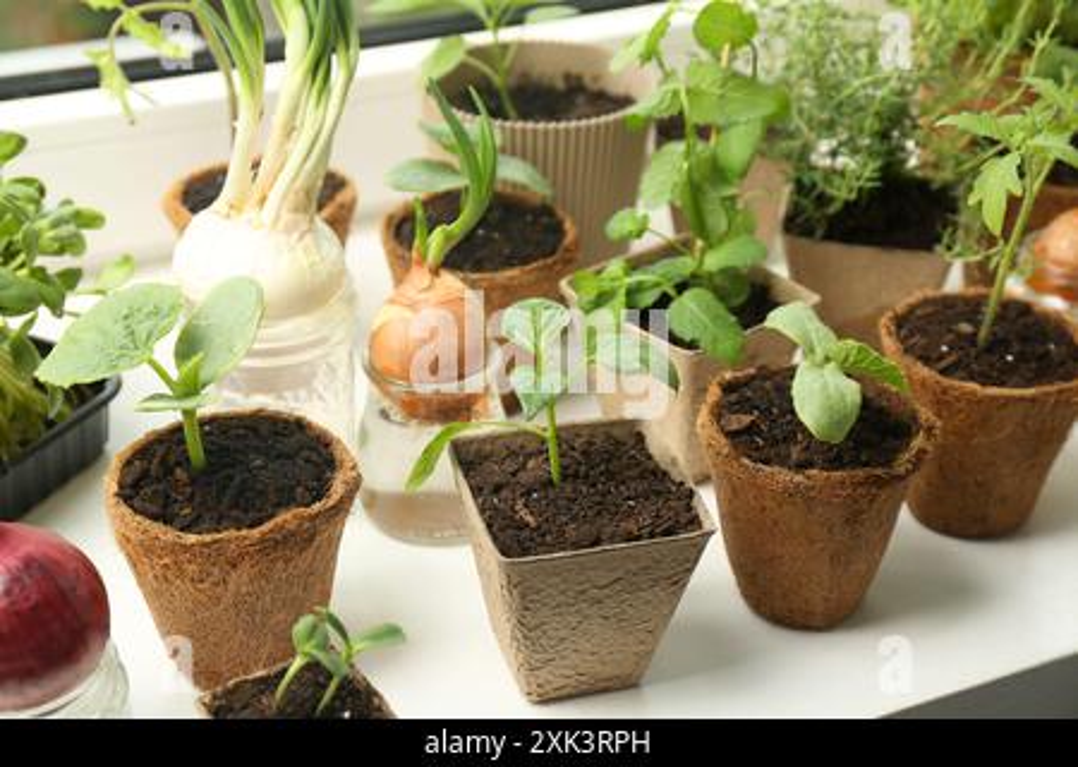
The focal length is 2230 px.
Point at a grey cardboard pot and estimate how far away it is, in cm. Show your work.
Pixel: (583, 595)
Edges: (499, 643), (710, 518)
Size in pixels = √((710 − 499)² + (643 − 518)²) = 245 px
Real size ≈ 7.9 cm
Distance from the camera = focal length × real size / size in pixels = 2230 × 7.9 / 245 = 71.9 cm
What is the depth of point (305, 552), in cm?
72.0
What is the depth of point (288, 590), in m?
0.727
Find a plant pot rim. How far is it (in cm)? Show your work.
Pixel: (578, 552)
Edges: (461, 492), (705, 509)
Size in pixels = √((705 − 461)² + (509 − 492)²) = 245 px
Real size ≈ 7.8 cm
Distance from the camera = focal length × real size / size in pixels = 2230 × 7.8 / 245 = 71.0 cm
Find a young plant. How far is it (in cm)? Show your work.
Pixel: (547, 377)
Edges: (408, 478), (619, 331)
Size in pixels = √((619 − 408)² + (478 − 331)²) = 257 px
Real size ≈ 8.3 cm
Distance from the camera = focal length × real size / size in pixels = 2230 × 8.3 / 257 = 72.0 cm
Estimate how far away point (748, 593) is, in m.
0.786
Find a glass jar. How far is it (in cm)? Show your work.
Pixel: (403, 447)
Edges: (398, 538), (432, 384)
Size in pixels = √((432 − 398)² + (538 − 384)²) = 158 px
Real size ≈ 5.7 cm
Distance from the camera = focal length × real size / size in pixels = 2230 × 5.7 / 158 = 80.4 cm
